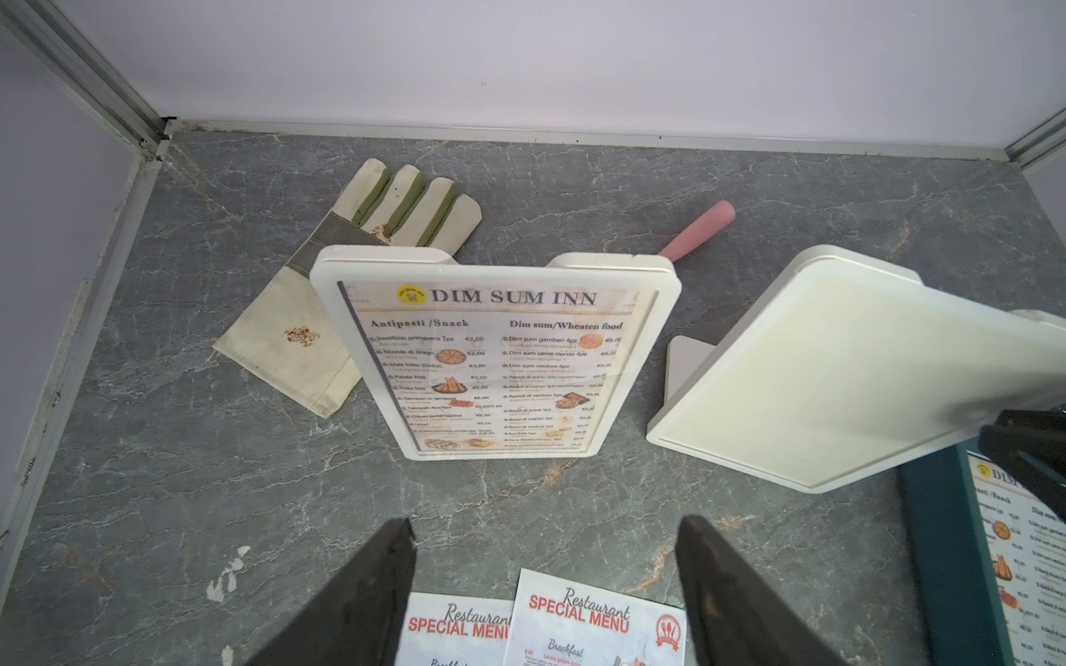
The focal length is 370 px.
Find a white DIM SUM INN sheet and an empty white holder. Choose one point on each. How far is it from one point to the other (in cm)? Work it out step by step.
White DIM SUM INN sheet: pixel (497, 368), depth ≈ 22.3 cm
Empty white holder: pixel (808, 368), depth ≈ 23.0 cm
Difference across the image ≈ 19.0 cm
Depth difference = 23.0 - 22.3 = 0.7 cm
Total distance = sqrt(difference across the image^2 + depth difference^2) = sqrt(19.0^2 + 0.7^2) = 19.0 cm
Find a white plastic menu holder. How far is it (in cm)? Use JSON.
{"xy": [497, 272], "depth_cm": 16.7}
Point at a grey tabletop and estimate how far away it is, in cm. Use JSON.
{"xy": [174, 462], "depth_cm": 31.6}
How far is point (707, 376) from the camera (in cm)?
25.4
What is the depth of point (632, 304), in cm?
18.5
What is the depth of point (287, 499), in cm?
31.4
